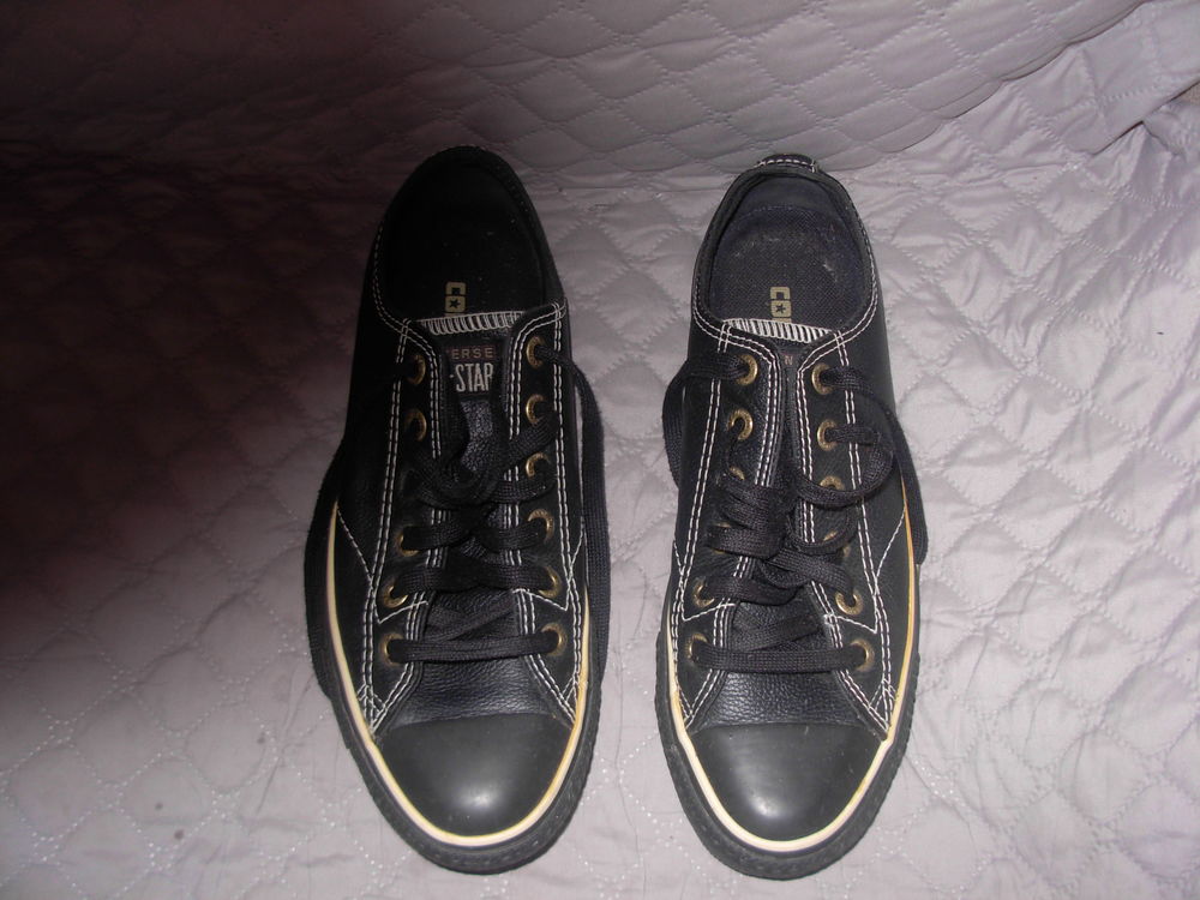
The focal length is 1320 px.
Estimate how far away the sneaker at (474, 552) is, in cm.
52.6
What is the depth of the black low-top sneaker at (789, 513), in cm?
52.6
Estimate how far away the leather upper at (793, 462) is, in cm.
52.6
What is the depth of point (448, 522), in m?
0.479
